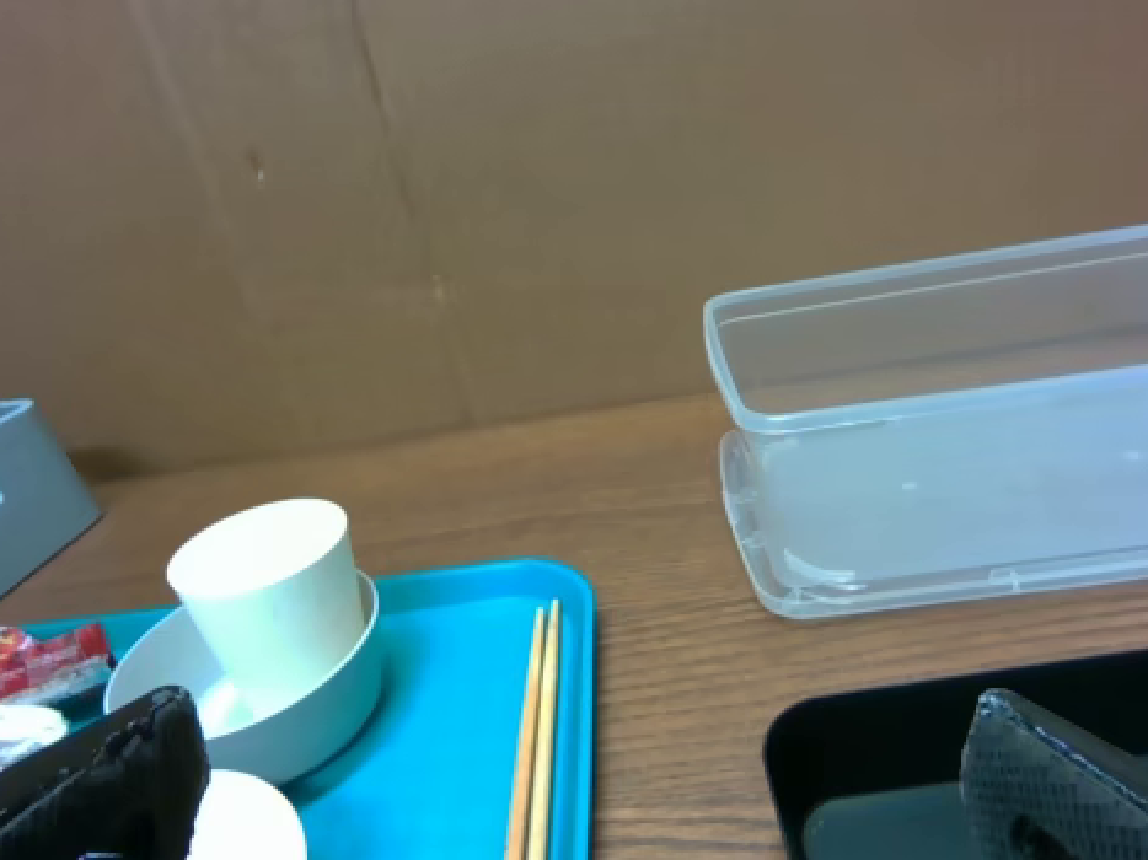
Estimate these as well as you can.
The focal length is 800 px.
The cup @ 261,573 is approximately 6.8 cm in width.
